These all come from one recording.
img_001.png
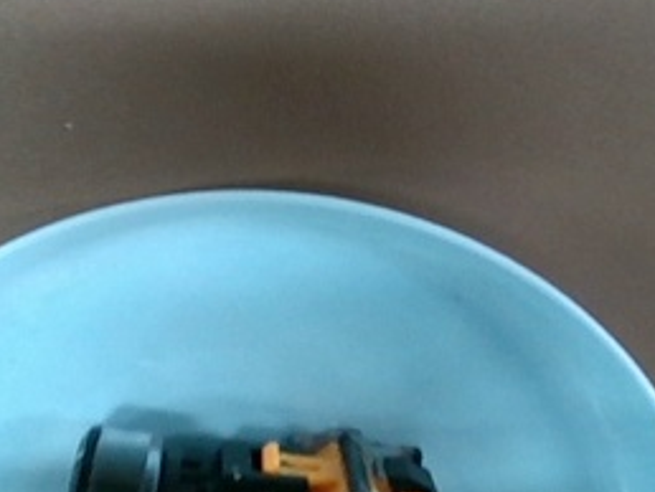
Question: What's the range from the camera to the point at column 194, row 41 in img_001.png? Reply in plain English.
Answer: 179 mm or so.

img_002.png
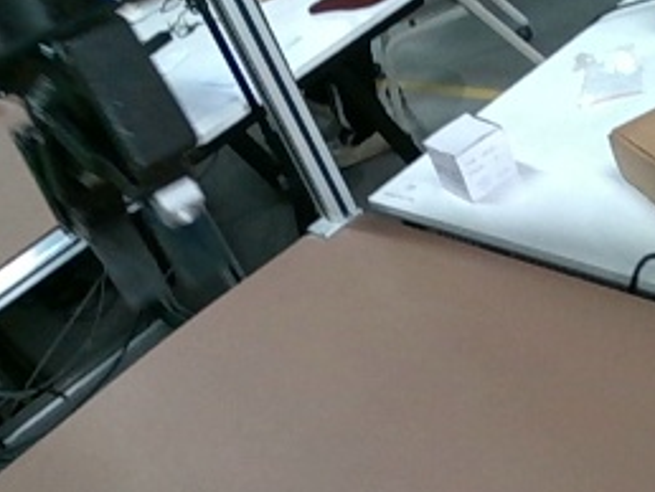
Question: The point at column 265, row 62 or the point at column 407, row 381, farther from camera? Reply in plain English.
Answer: Probably the point at column 265, row 62.

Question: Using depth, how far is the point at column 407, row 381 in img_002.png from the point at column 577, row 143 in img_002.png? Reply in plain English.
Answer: Best guess: 426 mm.

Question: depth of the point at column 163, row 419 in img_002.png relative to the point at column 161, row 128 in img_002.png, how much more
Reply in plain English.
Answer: About 785 mm.

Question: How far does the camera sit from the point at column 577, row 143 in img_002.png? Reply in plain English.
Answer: It's roughly 1242 mm from the lens.

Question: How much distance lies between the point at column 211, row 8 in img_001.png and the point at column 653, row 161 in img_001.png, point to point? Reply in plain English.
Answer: roughly 87 mm

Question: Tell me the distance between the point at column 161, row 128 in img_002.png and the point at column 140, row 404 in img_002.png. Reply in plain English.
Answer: Roughly 882 mm.

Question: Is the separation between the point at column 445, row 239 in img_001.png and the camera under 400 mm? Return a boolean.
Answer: True

